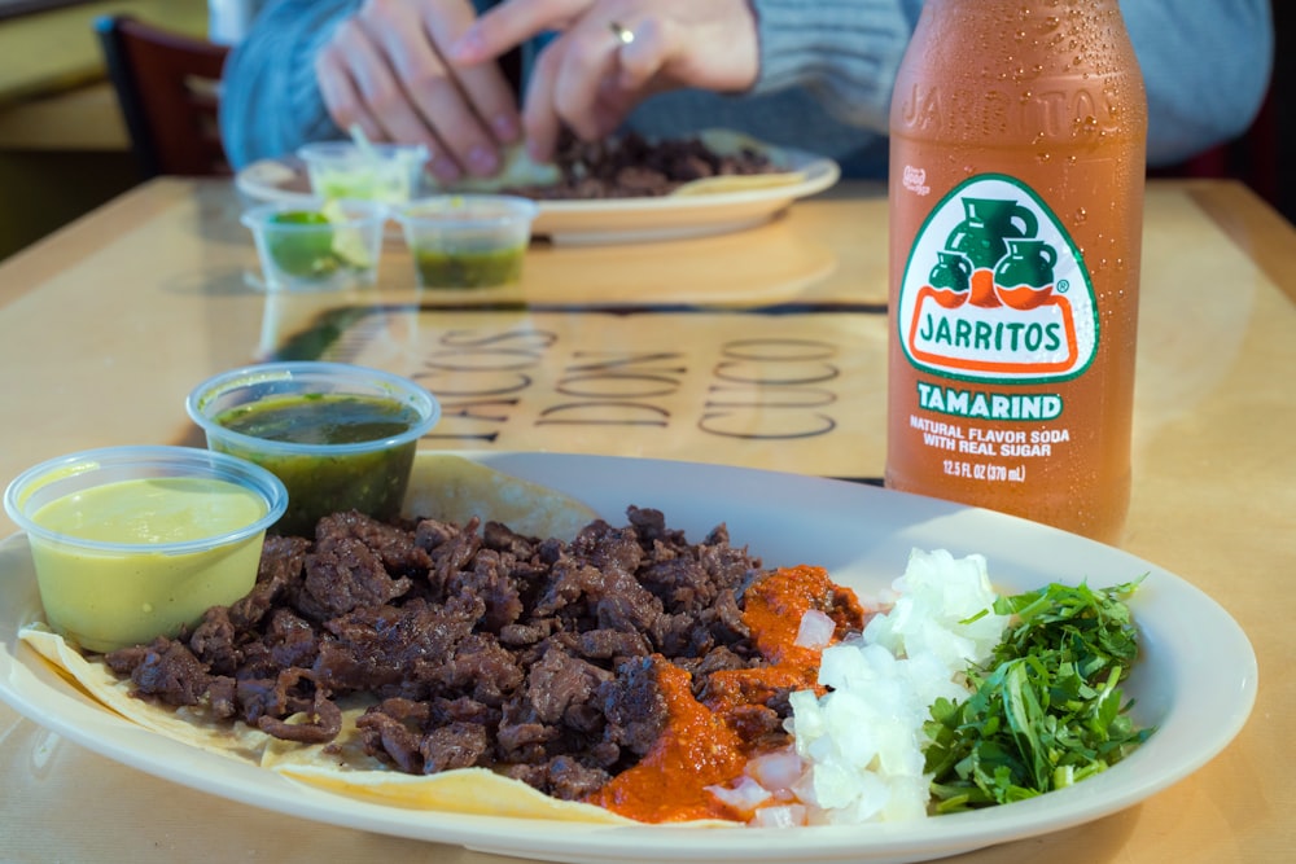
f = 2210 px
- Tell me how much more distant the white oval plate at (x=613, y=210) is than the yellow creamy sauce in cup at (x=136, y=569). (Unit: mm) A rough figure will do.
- 424 mm, approximately.
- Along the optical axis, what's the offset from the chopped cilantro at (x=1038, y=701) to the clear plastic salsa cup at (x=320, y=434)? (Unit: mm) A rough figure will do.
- Just about 142 mm.
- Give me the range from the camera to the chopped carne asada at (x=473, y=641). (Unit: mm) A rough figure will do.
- 505 mm or so.
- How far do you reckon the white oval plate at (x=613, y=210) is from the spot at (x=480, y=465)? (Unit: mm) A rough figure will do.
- About 350 mm.
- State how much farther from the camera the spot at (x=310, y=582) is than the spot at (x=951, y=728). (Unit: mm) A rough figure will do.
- Estimated 73 mm.
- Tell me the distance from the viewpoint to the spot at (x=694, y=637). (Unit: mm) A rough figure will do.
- Roughly 515 mm from the viewpoint.
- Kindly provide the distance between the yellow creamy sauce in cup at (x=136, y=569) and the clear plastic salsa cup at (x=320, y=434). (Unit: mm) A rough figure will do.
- I get 99 mm.
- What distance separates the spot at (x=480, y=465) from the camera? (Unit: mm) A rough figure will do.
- 607 mm from the camera.
